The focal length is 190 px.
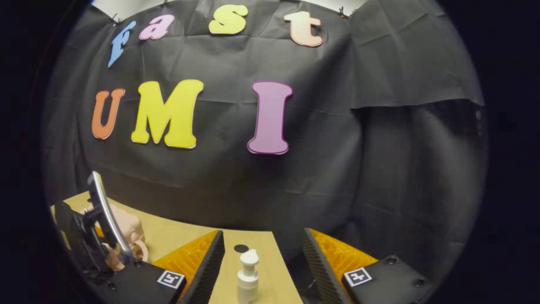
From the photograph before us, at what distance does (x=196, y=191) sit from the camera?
28.78 inches

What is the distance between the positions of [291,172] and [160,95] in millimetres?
668

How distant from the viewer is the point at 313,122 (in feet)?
2.532

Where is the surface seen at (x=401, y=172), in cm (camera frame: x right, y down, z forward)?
(49.5, 7.8, 59.6)

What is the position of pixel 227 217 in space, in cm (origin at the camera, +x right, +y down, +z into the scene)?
(-17.8, 31.0, 75.4)

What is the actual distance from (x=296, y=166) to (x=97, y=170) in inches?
36.51

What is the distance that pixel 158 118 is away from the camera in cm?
70.1

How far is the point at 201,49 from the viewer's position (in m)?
0.697

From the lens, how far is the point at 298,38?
0.744 meters

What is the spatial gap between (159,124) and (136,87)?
0.271m

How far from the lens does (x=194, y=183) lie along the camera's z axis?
726 mm

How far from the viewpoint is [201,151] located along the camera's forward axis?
0.724 m

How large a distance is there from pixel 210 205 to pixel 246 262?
47.1cm

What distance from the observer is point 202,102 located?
715 millimetres

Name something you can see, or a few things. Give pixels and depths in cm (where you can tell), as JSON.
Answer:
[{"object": "pump bottle", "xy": [247, 280], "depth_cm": 32.0}, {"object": "suitcase", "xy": [125, 225]}]
